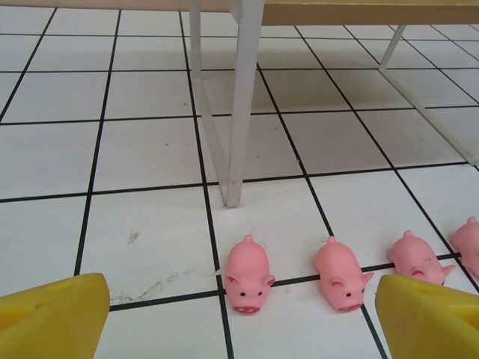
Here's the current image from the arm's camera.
The TCP must translate sideways to align with the pig, by 4 millimetres to the right.
The distance from the camera to the pig comes out to 191 millimetres.
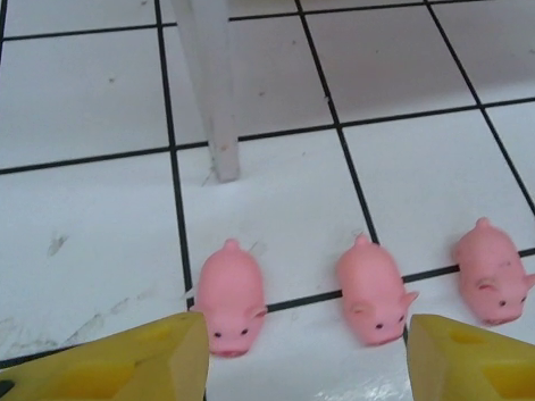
The TCP must translate sideways to align with the white shelf leg at [207, 46], by 37 millimetres to the left.
The distance from the camera to the white shelf leg at [207, 46] comes out to 169 millimetres.
